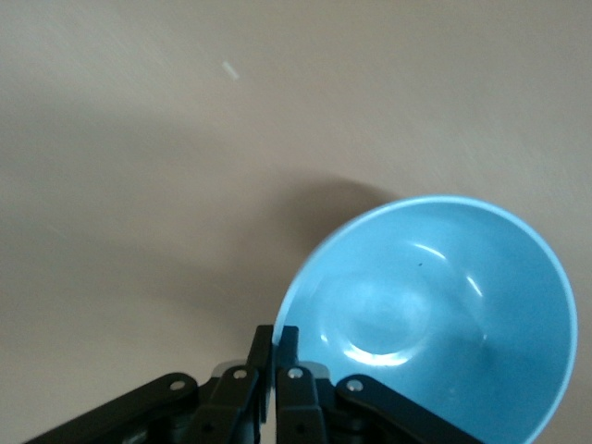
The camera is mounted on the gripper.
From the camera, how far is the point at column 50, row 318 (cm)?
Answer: ~22.0 cm
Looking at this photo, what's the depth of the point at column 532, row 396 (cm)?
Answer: ~16.0 cm
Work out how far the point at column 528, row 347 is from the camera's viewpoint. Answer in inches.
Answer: ~6.6 in
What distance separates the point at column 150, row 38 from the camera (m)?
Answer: ~0.189 m
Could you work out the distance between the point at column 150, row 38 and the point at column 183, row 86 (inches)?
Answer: ~1.1 in
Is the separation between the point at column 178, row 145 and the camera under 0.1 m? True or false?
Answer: False
